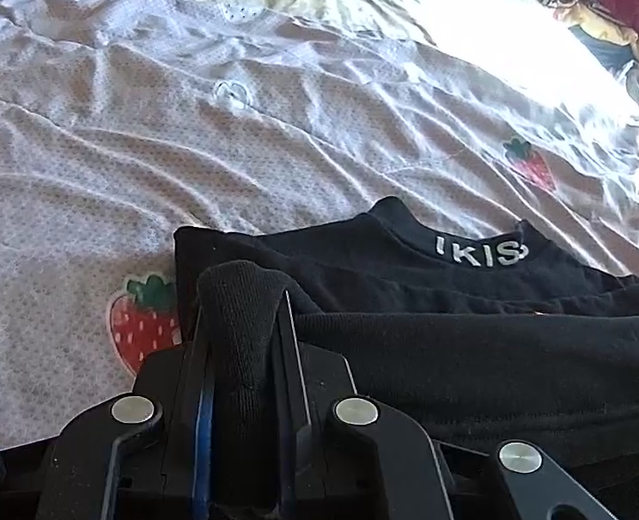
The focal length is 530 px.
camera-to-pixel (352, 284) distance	306 mm.
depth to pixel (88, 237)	289 mm.
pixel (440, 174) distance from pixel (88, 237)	290 mm.
